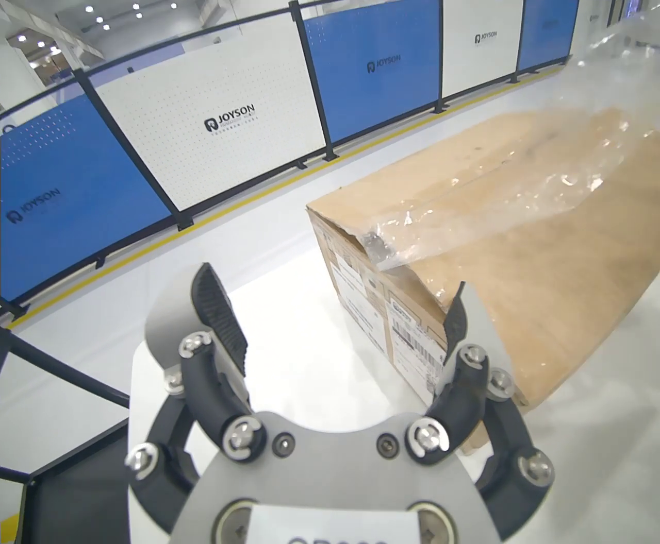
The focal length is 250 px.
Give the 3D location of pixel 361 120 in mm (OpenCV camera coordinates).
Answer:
(262, -1555, 2488)

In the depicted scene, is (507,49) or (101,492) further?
(507,49)

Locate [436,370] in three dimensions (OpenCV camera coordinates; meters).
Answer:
(0.071, 0.068, 0.171)

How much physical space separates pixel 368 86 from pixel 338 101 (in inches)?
13.97

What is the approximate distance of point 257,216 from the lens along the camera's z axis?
200.0 cm

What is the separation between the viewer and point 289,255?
1.536 m

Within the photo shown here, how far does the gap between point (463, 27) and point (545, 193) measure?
358.5 centimetres

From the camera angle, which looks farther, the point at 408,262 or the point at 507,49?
the point at 507,49

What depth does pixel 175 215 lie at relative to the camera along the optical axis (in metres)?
2.063

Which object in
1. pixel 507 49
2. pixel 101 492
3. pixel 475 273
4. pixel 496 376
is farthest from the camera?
pixel 507 49

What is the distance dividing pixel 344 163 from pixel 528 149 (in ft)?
7.551

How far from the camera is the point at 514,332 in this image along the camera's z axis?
0.119 meters

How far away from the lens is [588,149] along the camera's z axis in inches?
7.72

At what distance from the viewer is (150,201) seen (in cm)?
191.9

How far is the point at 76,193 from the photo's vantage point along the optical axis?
164.2cm

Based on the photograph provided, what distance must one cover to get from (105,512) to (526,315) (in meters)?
0.779

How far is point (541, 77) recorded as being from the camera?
3079 millimetres
